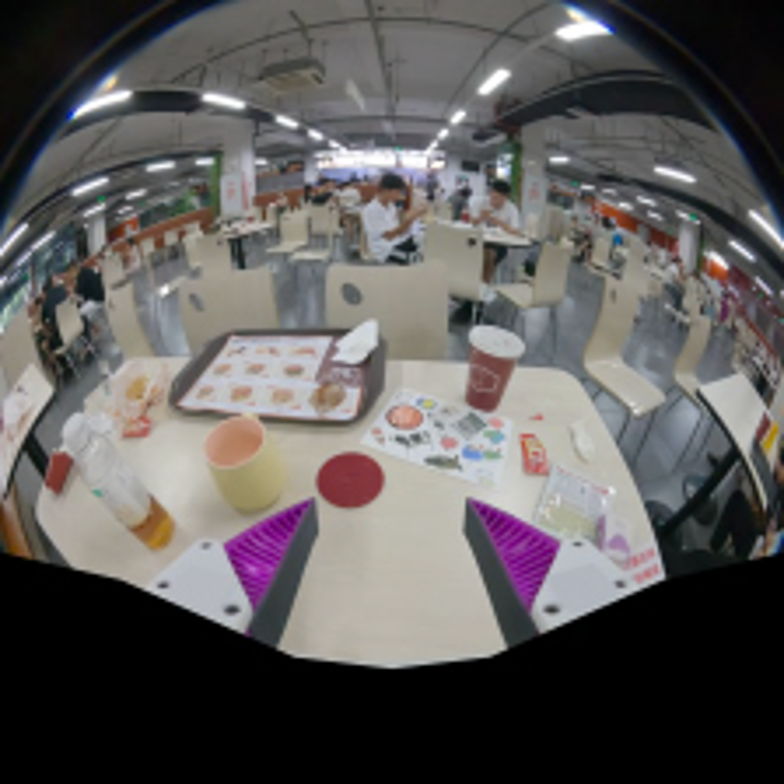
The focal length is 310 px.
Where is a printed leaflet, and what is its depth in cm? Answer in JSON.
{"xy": [446, 435], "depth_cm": 46.6}
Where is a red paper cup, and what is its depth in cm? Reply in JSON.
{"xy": [491, 369], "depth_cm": 45.3}
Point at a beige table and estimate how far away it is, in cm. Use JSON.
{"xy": [393, 579], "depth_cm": 28.9}
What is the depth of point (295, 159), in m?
5.474
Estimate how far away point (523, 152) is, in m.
4.547
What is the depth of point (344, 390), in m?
0.539
